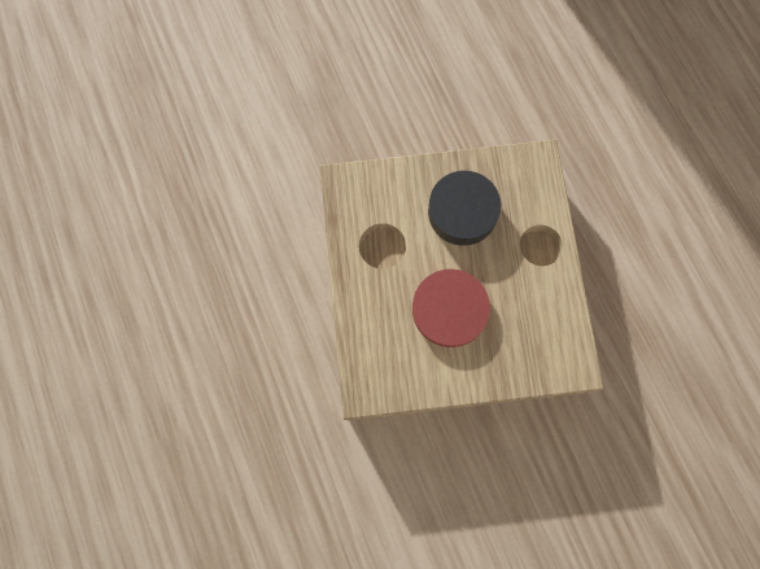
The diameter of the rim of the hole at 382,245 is 2 cm.
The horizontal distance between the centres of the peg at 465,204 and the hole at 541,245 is 4 cm.
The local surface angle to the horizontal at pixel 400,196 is 0 deg.
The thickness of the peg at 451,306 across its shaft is 3 cm.
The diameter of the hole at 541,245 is 2 cm.
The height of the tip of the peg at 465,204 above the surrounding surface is 1 cm.
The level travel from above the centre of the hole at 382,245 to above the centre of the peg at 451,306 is 4 cm.
